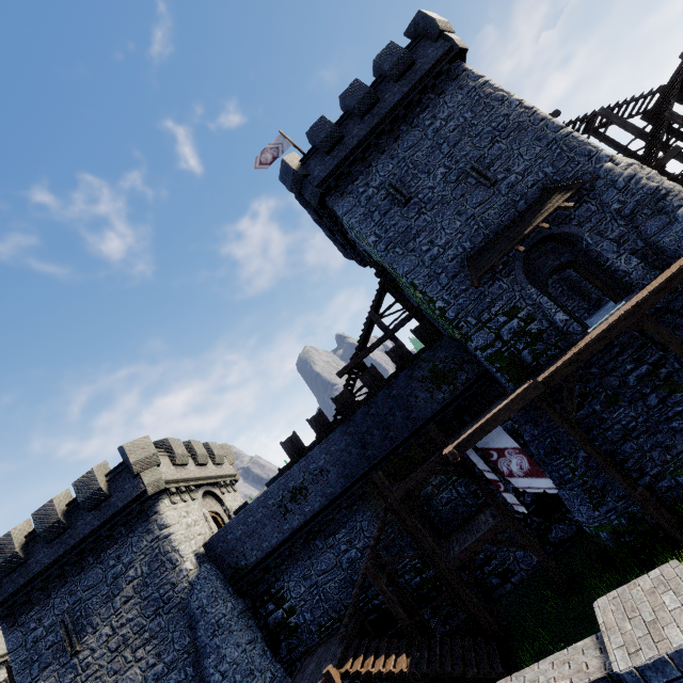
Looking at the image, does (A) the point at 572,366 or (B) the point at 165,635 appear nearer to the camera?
(A) the point at 572,366

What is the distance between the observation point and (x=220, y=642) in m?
15.6

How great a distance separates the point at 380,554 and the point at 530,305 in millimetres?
12824

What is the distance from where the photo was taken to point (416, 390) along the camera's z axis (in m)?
17.5

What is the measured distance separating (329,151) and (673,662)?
20753 mm

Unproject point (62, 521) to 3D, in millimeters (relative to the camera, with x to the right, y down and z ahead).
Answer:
(-14582, 9396, 17844)

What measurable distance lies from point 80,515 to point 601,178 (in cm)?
3003

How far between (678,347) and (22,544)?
30.1 metres

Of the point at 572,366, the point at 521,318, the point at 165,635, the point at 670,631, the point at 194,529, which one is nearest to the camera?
the point at 670,631

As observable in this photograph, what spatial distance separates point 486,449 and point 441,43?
785 inches

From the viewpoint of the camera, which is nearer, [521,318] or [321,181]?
[521,318]

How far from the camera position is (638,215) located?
13797 mm

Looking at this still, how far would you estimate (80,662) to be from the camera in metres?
16.4

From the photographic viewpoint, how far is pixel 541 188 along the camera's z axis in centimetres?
1531

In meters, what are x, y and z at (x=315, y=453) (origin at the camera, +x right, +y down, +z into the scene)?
(-1.40, 5.96, 18.27)

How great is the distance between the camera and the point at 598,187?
14.5m

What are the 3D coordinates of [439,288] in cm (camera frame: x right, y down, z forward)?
(462, -250, 1614)

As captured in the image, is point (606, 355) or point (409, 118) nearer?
point (606, 355)

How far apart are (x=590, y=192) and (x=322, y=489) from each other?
1852 cm

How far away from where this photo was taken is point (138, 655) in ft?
53.2

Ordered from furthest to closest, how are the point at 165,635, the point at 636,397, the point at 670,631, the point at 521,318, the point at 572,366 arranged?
1. the point at 165,635
2. the point at 521,318
3. the point at 636,397
4. the point at 572,366
5. the point at 670,631

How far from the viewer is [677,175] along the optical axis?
17.5 metres

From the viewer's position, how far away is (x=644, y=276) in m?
13.4
